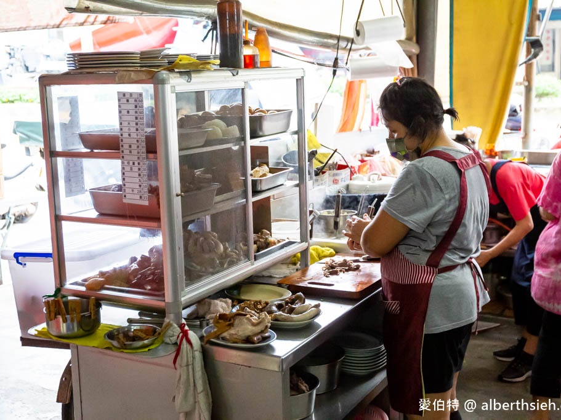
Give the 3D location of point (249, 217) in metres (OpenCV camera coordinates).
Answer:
(-0.14, 0.03, 2.74)

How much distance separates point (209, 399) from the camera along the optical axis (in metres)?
2.30

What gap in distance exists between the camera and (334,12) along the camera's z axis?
5277 millimetres

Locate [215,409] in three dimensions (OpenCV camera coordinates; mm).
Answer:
(-254, 788, 2409)

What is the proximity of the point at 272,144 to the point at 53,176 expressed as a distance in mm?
1059

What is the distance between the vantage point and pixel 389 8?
601 centimetres

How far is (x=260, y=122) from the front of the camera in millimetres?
2817

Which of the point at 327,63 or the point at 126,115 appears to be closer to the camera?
the point at 126,115

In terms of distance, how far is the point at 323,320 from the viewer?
102 inches

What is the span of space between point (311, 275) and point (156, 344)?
1.01 metres

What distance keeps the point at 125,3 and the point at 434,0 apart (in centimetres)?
422

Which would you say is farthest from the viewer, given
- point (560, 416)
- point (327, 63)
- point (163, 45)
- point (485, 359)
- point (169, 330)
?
point (163, 45)

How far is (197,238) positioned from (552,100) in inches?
641

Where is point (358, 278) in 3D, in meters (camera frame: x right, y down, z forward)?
(0.38, 0.34, 3.02)

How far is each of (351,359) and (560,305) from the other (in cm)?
106

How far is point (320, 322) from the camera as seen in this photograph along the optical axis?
8.42ft

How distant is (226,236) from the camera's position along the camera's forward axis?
269 centimetres

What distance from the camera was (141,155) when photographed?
2.31m

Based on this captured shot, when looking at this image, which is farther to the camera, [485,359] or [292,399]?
[485,359]

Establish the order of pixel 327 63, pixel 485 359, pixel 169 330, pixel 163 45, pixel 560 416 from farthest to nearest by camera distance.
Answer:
pixel 163 45, pixel 327 63, pixel 485 359, pixel 560 416, pixel 169 330

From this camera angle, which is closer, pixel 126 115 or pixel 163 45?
pixel 126 115

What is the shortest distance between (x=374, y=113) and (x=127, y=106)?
680 cm

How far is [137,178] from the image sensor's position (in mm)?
2349
